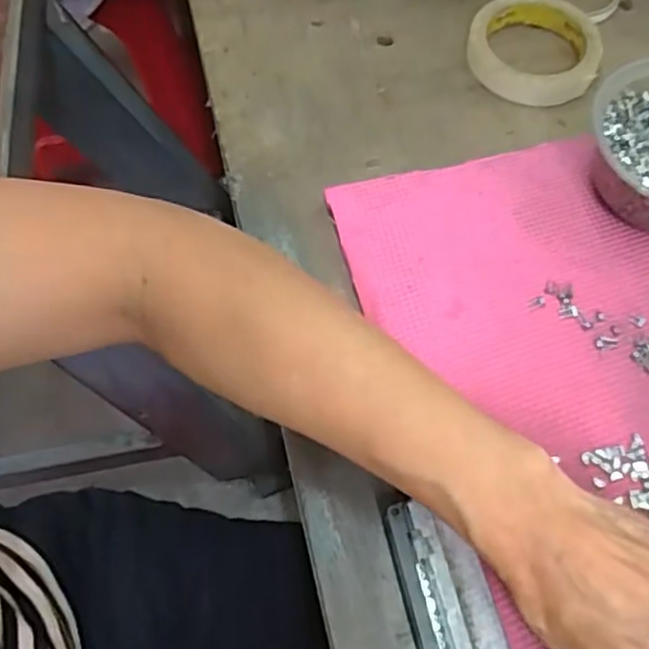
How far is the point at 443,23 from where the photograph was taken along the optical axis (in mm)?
496

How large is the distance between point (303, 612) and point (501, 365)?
25.9 centimetres

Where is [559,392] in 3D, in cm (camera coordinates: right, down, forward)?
(13.2, 3.8, 36.9)

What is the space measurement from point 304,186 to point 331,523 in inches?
8.29

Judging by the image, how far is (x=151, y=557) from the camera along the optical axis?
20.69 inches

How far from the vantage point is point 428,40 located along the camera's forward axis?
49.0 cm

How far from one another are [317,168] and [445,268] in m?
0.115

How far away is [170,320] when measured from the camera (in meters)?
0.304

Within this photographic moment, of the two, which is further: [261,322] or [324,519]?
[324,519]

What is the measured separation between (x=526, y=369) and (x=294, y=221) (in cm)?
17.6

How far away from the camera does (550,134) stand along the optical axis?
0.460m

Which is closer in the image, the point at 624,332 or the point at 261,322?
the point at 261,322

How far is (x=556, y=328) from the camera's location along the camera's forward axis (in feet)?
1.265

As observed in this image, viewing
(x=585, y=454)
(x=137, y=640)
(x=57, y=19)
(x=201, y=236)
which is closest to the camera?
(x=201, y=236)

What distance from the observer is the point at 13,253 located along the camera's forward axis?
26.5 cm

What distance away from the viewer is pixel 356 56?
48.5 cm

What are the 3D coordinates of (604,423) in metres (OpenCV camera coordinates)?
(0.154, 0.054, 0.361)

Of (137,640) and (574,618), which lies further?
(137,640)

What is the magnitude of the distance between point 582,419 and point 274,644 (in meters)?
0.288

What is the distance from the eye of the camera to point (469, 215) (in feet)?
1.369

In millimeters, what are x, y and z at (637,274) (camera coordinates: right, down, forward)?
(194, -31, 396)

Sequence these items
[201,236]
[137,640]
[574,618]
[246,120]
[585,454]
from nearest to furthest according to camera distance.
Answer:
[574,618] → [201,236] → [585,454] → [246,120] → [137,640]

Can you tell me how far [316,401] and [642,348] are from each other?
0.674 feet
